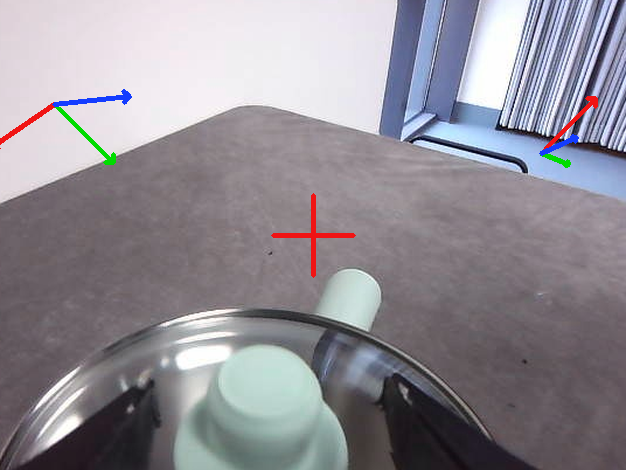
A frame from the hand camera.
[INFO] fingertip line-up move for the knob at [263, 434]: Left by 0.1 inches, then down by 0.8 inches
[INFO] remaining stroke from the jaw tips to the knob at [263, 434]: 0.4 inches
